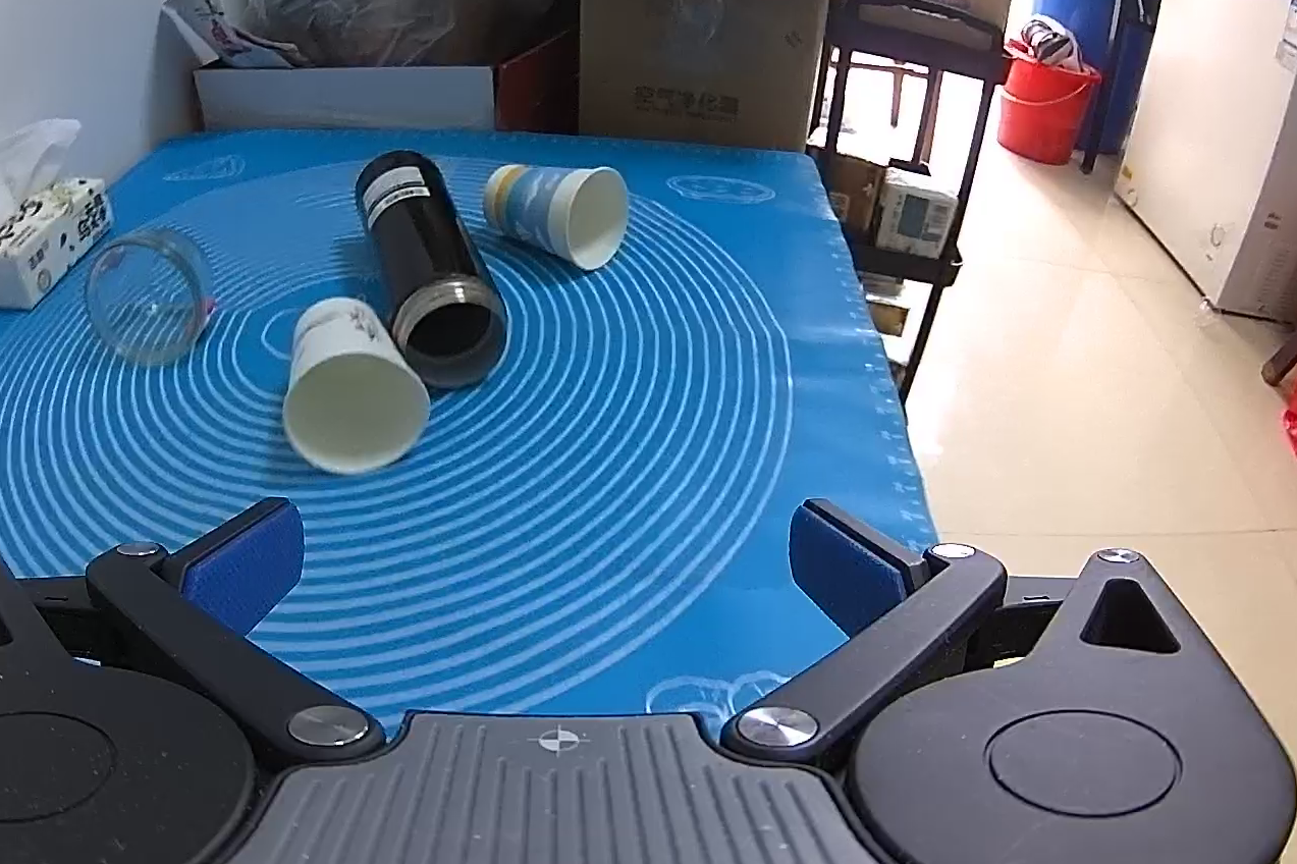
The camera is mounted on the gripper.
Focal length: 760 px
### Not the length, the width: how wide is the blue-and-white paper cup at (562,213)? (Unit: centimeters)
5.9 centimeters.

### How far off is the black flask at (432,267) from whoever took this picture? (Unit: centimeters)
40.6 centimeters.

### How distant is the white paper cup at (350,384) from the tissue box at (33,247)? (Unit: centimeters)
34.2 centimeters.

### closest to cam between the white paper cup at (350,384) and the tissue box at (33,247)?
The white paper cup.

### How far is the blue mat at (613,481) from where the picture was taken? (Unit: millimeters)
362 millimeters.

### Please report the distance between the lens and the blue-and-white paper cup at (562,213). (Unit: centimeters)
48.8 centimeters.

